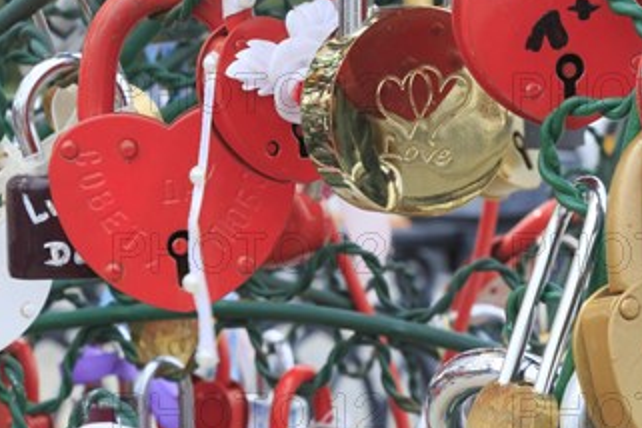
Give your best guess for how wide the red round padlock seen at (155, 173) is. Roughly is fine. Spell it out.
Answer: eight centimetres
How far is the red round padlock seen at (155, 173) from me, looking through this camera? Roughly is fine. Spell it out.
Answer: ninety-six centimetres
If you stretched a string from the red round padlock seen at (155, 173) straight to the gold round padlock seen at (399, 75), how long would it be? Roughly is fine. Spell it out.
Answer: ten centimetres
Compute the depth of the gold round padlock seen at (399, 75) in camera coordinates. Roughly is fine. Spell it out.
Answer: ninety-one centimetres
